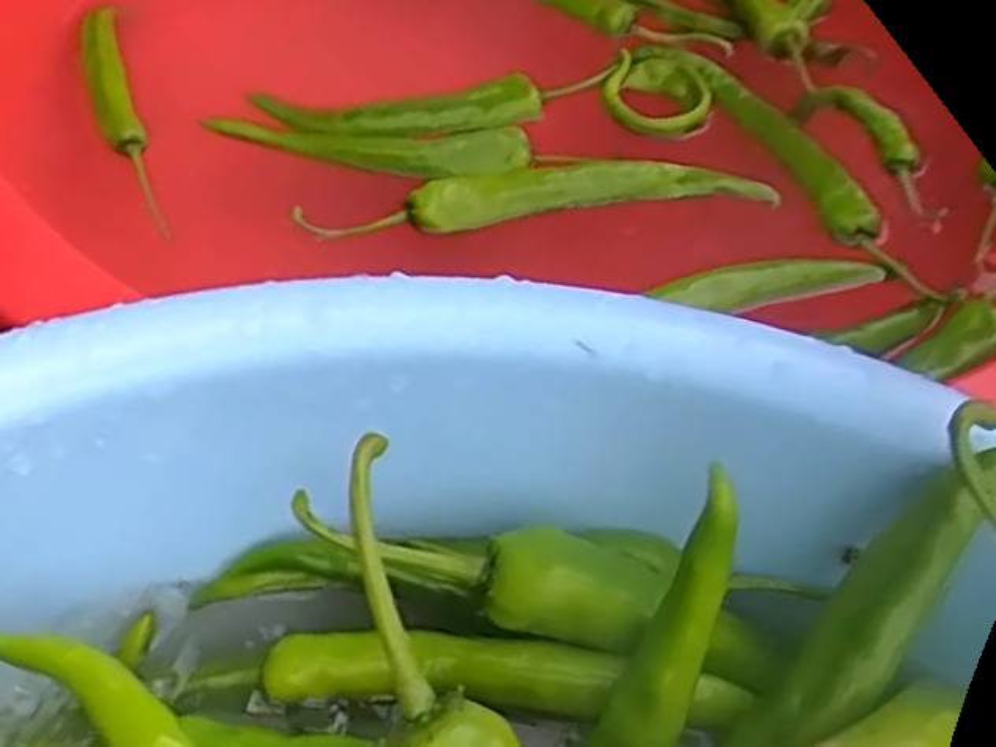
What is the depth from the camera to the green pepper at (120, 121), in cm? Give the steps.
Edges: (101, 7), (161, 233)
Actual size across the view ~ 13.1 cm
Apparent size = sqrt((161 - 101)**2 + (233 - 7)**2) = 234 px
Focal length ~ 960 px
Depth = focal length * actual size / apparent size = 960 * 13.1 / 234 = 53.7 cm
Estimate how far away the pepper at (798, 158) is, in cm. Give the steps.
Edges: (696, 54), (861, 242)
Actual size across the view ~ 14.5 cm
Apparent size = sqrt((861 - 696)**2 + (242 - 54)**2) = 250 px
Depth = focal length * actual size / apparent size = 960 * 14.5 / 250 = 55.7 cm
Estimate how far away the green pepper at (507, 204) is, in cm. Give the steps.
Edges: (295, 222), (762, 182)
Actual size across the view ~ 25.2 cm
Apparent size = sqrt((762 - 295)**2 + (222 - 182)**2) = 469 px
Depth = focal length * actual size / apparent size = 960 * 25.2 / 469 = 51.6 cm
